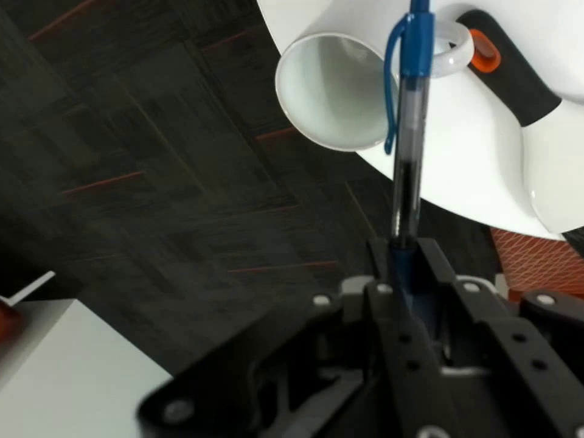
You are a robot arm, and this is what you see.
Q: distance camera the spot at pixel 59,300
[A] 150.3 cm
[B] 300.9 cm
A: B
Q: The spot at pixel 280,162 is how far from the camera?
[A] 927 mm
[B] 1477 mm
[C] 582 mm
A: B
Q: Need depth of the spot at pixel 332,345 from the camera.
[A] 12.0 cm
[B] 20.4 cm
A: A
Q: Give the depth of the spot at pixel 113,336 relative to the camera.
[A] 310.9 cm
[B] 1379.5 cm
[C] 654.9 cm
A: A
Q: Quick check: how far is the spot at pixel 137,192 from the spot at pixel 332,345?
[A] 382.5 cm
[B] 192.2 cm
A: B
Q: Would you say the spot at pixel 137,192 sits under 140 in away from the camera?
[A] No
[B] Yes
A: B
